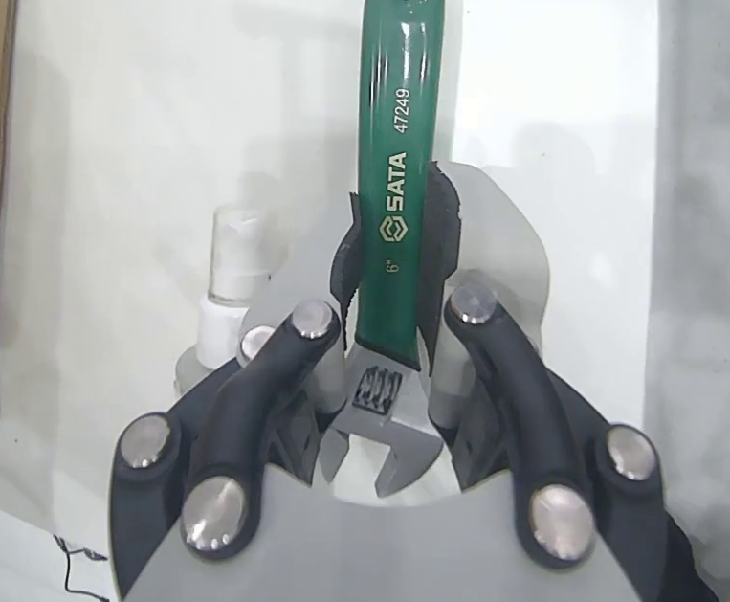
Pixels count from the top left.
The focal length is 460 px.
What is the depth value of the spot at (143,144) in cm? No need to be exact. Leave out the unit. 17
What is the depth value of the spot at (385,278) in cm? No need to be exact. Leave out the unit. 12
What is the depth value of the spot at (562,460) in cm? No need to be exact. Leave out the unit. 7
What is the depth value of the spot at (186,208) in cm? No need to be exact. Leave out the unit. 17
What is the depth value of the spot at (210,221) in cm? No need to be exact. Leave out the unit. 17
